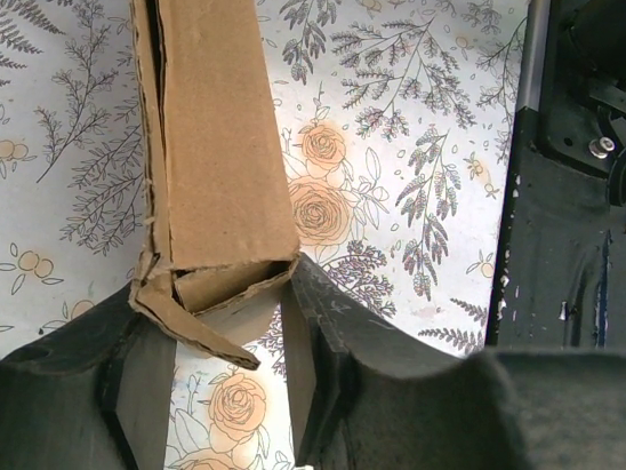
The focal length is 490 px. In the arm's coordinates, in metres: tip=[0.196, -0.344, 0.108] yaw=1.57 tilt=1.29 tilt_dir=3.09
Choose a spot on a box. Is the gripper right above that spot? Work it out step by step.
Box: pixel (216, 261)
Going straight down, the gripper lands at: (237, 262)
Gap right in the picture ≈ -0.011 m
Gap up in the picture ≈ -0.011 m
Picture right, in the arm's axes = (cos(yaw), sin(yaw)) = (cos(1.57), sin(1.57)) = (0.001, 1.000)
Picture up, in the arm's axes = (-sin(yaw), cos(yaw)) = (-1.000, 0.001)
Move = gap right × picture right + gap up × picture up = -0.011 × (0.001, 1.000) + (-0.011) × (-1.000, 0.001) = (0.011, -0.011) m
Target = tip + move = (0.196, -0.344) + (0.011, -0.011) = (0.207, -0.355) m
Distance to move = √(0.011² + (-0.011)²) = 0.016 m
Lined up (within 0.02 m)? 0.016 < 0.02, so yes
